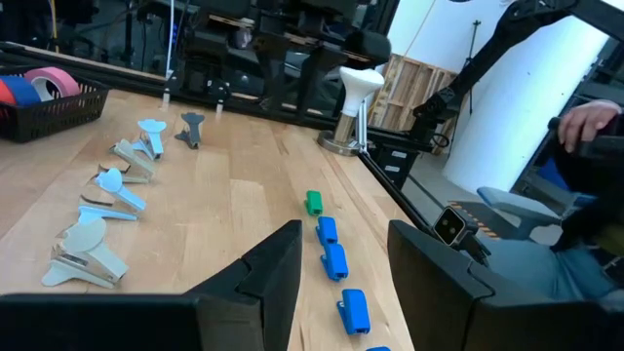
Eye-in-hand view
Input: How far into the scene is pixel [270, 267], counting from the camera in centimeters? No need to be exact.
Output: 7 centimeters
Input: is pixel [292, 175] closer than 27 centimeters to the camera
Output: nope
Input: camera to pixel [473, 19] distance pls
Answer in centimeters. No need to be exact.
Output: 330 centimeters
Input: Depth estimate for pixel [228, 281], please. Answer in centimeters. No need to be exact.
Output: 6 centimeters
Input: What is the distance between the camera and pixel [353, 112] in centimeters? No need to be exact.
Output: 69 centimeters
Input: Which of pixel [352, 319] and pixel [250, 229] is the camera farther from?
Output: pixel [250, 229]
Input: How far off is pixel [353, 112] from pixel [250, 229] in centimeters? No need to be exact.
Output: 40 centimeters
